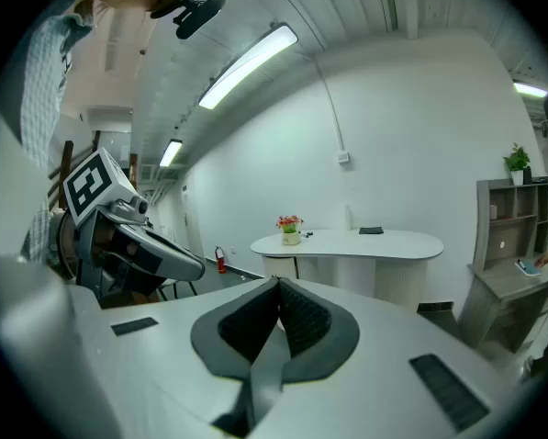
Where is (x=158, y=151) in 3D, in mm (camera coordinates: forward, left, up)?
(2469, 2671, 1506)

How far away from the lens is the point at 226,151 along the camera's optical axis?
6.561 ft

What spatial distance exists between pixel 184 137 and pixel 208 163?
0.829 meters

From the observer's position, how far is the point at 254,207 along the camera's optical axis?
1.726m

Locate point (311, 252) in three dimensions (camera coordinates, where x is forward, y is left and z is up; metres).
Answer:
(0.711, -0.198, -0.174)

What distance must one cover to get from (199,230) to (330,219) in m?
2.967

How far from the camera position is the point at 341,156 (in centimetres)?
97.0

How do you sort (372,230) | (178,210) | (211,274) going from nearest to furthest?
(372,230) → (211,274) → (178,210)

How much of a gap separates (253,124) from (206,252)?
9.017ft

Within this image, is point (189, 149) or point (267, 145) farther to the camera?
point (189, 149)

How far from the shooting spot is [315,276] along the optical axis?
2.990ft

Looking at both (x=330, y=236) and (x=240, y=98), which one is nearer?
(x=330, y=236)

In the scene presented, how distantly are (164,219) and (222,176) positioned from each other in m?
4.616

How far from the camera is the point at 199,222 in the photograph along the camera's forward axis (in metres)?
2.991

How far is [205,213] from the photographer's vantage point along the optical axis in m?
2.723

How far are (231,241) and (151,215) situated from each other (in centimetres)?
486.0

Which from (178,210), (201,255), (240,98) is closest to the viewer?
(240,98)

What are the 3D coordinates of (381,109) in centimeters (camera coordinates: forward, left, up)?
(71.5, -82.2, 84.3)

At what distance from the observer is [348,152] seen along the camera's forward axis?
3.134 feet

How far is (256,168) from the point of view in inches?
63.85

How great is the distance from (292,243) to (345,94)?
4.376 feet

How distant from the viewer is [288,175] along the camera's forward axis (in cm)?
135.1
